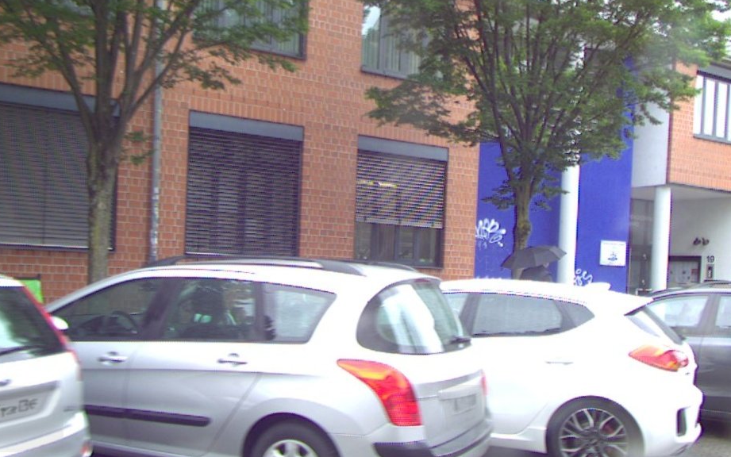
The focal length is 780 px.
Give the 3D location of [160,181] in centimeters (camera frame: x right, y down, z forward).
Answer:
(-362, -80, 1362)

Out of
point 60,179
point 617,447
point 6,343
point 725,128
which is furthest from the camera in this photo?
point 725,128

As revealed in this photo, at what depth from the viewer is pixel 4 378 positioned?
3.58m

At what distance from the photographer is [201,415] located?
4.65 m

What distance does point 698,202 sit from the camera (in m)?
24.9

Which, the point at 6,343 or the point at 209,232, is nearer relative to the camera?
the point at 6,343

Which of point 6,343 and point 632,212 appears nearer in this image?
point 6,343

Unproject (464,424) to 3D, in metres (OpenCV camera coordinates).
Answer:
(0.63, 1.21, 4.98)

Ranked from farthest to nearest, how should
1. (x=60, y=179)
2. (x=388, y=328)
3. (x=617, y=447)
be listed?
1. (x=60, y=179)
2. (x=617, y=447)
3. (x=388, y=328)

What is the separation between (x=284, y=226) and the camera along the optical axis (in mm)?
15450

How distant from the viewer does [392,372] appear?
4480mm

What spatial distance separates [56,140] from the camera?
12716 millimetres

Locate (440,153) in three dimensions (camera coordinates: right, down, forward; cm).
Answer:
(156, -153, 1720)

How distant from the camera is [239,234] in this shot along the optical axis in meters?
14.6

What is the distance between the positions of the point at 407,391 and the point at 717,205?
2241 centimetres

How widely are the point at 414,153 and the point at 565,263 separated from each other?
213 inches

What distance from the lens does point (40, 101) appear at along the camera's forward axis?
12.5m

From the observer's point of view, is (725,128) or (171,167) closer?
(171,167)

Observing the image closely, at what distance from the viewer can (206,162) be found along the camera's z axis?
47.8 ft

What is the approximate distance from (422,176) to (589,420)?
11489mm

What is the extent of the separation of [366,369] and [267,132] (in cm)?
1083

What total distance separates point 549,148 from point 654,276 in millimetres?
10407

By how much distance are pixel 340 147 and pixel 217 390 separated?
37.2 feet
